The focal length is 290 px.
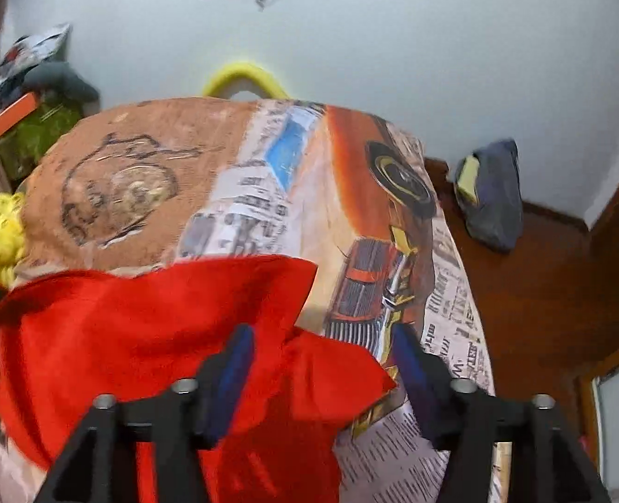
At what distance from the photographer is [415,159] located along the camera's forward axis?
517mm

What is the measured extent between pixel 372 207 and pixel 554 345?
110.5 cm

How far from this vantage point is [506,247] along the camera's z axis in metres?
1.056

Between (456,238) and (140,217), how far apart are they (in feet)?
3.891

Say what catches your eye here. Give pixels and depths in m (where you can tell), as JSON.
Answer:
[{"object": "dark bag", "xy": [492, 194], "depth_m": 1.025}, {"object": "bed sheet", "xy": [423, 477], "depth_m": 0.172}, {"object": "red garment", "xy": [144, 324]}]

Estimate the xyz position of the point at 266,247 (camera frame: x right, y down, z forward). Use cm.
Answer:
(-5.0, -0.4, 33.1)

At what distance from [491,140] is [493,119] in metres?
0.110

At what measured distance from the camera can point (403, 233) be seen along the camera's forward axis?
1.297 ft

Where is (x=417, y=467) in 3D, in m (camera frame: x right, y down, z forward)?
(0.090, 0.185, 0.180)

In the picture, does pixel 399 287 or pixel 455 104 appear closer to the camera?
pixel 399 287

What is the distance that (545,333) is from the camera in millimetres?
850

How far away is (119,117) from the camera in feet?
1.414

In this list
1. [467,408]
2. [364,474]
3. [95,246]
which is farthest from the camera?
[95,246]

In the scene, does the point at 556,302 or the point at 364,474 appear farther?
the point at 556,302

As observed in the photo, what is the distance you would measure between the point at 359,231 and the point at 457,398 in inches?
12.67

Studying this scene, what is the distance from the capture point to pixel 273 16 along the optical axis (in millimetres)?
815

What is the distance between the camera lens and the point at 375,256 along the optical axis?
1.192 ft

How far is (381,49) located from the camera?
881 millimetres
